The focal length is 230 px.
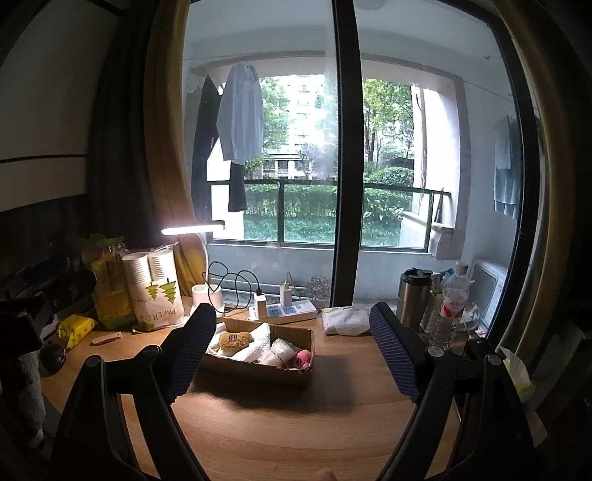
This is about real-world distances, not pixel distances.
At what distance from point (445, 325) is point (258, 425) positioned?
441mm

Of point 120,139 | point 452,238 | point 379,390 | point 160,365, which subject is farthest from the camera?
point 452,238

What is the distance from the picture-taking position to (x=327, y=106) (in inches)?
26.00

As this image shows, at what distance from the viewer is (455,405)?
0.865 feet

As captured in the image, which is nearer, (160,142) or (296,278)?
(160,142)

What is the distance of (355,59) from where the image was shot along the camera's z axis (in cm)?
53.3

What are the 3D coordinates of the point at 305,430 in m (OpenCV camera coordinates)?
(0.021, 0.315, 0.284)

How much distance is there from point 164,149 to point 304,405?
69.7 centimetres

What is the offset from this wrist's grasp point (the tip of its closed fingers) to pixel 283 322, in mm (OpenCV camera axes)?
(-27, 190, 479)

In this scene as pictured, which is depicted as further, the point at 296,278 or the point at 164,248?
the point at 296,278

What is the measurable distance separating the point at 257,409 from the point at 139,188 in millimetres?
641

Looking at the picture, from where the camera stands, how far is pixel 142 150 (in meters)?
0.520

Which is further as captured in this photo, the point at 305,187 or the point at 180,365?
the point at 305,187

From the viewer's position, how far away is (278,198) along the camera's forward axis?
0.769m

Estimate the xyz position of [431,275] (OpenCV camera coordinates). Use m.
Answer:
(0.363, 0.089, 0.510)

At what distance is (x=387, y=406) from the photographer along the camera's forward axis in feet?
1.029

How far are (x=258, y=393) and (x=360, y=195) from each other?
578 mm

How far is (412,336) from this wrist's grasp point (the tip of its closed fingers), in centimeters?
6.9

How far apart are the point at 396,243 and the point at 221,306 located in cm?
186.6

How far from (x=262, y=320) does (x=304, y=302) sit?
149 mm

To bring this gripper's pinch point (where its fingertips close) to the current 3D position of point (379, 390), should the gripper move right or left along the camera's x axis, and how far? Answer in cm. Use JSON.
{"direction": "right", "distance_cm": 17.1}

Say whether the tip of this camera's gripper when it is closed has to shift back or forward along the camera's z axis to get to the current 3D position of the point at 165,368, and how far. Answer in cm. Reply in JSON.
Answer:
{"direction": "back", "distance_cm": 6.1}

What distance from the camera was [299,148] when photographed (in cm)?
71.8

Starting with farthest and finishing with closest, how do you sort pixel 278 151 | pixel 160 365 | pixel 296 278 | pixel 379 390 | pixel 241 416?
pixel 296 278 → pixel 278 151 → pixel 379 390 → pixel 241 416 → pixel 160 365

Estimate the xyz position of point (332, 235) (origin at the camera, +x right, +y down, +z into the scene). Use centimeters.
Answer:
(13.6, -2.2, 76.0)

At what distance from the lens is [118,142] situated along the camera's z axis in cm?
49.4

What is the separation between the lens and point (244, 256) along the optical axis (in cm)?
82.7
